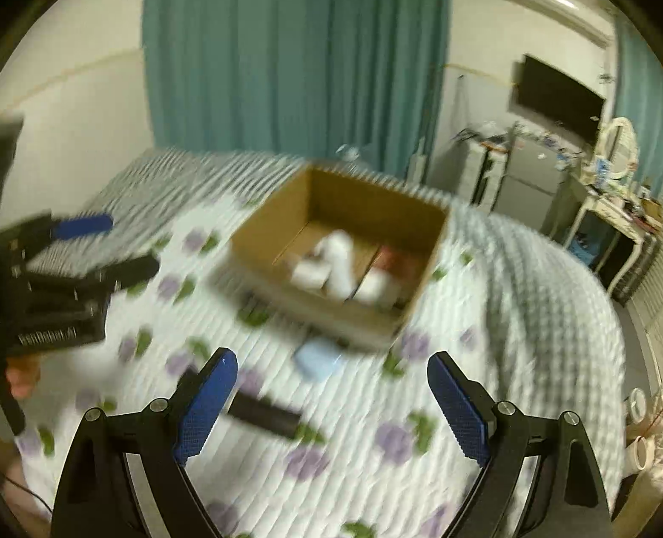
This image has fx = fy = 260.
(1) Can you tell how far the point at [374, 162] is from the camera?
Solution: 2.081 m
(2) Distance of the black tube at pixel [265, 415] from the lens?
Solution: 0.259 m
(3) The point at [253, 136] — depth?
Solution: 1.356 m
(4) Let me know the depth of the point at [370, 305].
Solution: 0.328 m
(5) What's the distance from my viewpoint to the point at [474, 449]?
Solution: 0.062 m
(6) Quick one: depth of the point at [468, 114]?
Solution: 1.534 m
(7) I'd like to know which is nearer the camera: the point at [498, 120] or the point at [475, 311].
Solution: the point at [475, 311]
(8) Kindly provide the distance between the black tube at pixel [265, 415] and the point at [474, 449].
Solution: 0.255 m
